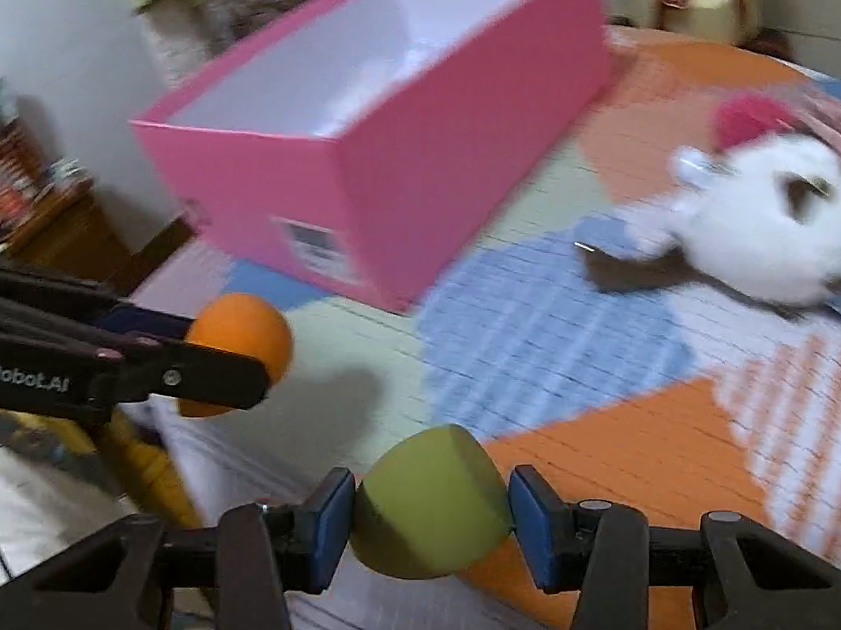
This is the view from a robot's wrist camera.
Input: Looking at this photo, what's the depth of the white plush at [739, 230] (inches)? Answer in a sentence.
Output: The white plush at [739, 230] sits about 8.7in away.
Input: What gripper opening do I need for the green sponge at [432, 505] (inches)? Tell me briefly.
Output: About 1.5in.
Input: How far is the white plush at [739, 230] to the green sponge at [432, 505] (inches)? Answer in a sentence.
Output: My estimate is 7.2in.
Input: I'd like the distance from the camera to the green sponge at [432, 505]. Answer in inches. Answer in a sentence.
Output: The green sponge at [432, 505] sits about 5.0in away.
